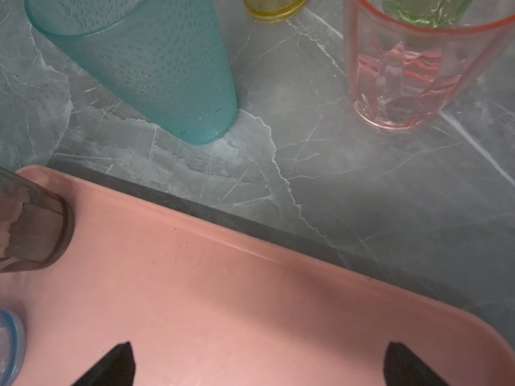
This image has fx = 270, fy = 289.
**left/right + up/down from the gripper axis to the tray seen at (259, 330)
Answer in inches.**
0.1 inches to the right, then 2.3 inches down

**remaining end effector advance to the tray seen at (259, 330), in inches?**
2.3 inches

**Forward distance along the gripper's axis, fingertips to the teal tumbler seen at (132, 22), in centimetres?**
6.4 centimetres

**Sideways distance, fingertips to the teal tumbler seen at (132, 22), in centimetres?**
4.7 centimetres to the left

